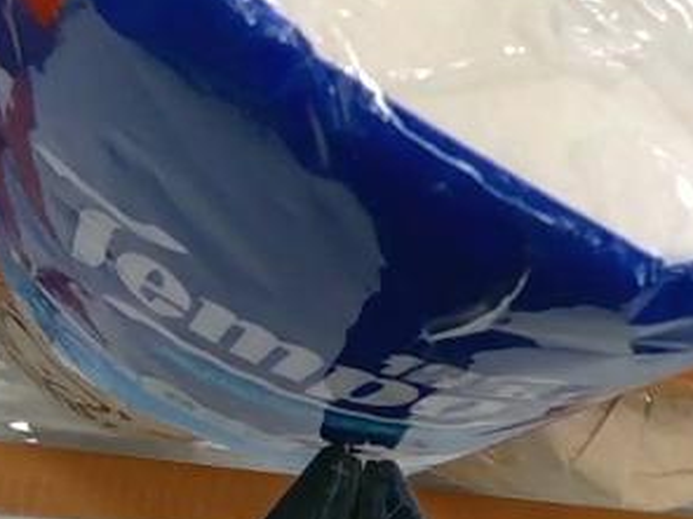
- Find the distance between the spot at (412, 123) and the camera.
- Around 7.3 centimetres
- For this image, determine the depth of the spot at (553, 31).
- Around 7.9 centimetres
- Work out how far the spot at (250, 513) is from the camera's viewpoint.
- Around 30.7 centimetres
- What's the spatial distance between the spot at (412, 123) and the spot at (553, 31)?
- Around 1.4 centimetres
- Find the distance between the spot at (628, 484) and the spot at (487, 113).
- Around 17.4 centimetres
